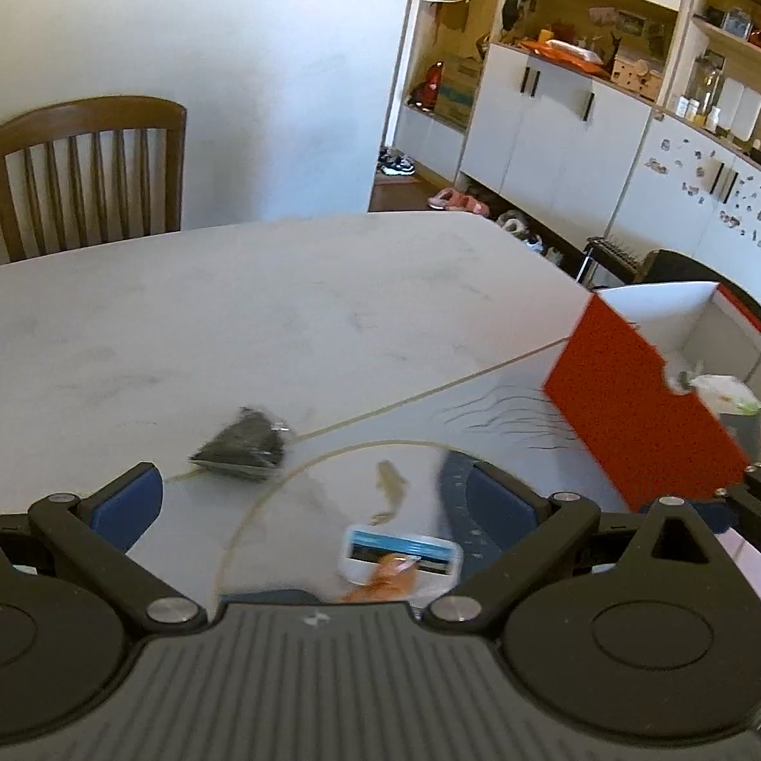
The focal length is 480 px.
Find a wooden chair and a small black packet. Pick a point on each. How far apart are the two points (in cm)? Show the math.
Wooden chair: pixel (87, 174), depth ~ 97.3 cm
Small black packet: pixel (241, 434), depth ~ 29.8 cm
Difference across the image ~ 66.1 cm
Depth difference = 97.3 - 29.8 = 67.5 cm
Distance = sqrt(difference across the image**2 + depth difference**2) = sqrt(66.1**2 + 67.5**2) = 94.5 cm
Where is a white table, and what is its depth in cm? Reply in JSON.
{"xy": [190, 309], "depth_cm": 41.9}
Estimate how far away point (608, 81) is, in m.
1.589
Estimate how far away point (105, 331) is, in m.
0.384
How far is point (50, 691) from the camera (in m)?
0.038
